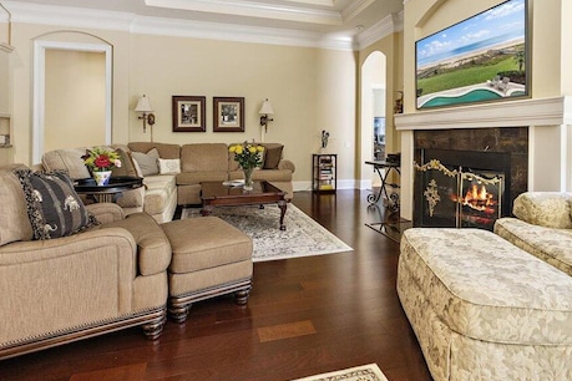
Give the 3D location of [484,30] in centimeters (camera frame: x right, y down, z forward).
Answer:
(187, -151, 311)

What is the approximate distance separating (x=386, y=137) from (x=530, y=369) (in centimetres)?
504

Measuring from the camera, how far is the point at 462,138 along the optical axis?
3477 millimetres

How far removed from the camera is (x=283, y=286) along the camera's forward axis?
2659 millimetres

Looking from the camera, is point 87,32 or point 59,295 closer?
point 59,295

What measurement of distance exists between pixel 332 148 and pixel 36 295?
6.06 metres

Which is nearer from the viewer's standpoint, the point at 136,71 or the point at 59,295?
the point at 59,295

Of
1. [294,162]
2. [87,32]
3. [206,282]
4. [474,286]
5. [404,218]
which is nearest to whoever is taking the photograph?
[474,286]

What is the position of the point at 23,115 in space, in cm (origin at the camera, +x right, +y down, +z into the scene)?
(-416, -122, 561)

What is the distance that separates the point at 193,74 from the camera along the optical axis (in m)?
6.36

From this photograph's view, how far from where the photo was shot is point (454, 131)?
141 inches

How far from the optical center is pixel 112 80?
5874 millimetres

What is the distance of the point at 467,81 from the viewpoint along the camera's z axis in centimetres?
333

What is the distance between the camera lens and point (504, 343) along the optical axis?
1419mm

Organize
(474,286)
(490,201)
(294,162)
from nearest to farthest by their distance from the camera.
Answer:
(474,286) < (490,201) < (294,162)

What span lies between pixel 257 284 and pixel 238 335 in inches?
26.6

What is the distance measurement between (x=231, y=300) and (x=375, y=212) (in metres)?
3.10

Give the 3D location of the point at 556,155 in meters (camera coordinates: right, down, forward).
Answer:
(2.09, -0.28, 2.61)

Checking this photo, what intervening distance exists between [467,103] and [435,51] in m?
0.80

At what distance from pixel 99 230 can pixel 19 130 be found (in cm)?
515

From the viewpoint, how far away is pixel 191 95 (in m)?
6.39

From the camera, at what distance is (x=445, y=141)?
3.73m
